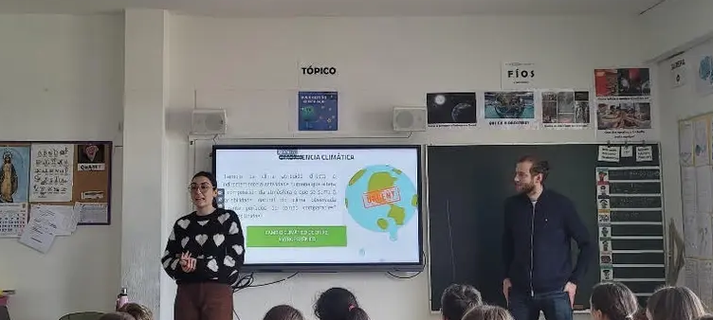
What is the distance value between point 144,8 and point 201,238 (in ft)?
6.35

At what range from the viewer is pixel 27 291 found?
5.61m

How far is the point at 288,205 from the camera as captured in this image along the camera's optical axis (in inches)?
225

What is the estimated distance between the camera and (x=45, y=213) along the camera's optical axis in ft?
18.5

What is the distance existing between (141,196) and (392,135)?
1.79 m

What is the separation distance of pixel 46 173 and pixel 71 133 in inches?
13.0

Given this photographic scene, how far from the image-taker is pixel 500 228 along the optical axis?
5.82 m

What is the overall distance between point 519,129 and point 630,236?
1.07 metres

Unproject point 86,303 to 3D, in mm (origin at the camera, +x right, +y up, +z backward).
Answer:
(-1866, -993, -5632)

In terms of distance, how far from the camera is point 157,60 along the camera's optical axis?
5.61m

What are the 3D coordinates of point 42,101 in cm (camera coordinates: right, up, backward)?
(-223, 41, -571)

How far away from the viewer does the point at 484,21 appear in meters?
5.97

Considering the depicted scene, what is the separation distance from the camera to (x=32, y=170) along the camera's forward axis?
18.6 feet

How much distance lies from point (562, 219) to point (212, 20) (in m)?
2.79

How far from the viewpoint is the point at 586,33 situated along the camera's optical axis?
6.00 m

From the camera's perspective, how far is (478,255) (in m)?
5.79

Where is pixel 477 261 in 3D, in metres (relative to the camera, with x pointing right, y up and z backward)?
(0.84, -0.71, -5.79)

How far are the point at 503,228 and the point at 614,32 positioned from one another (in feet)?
5.41
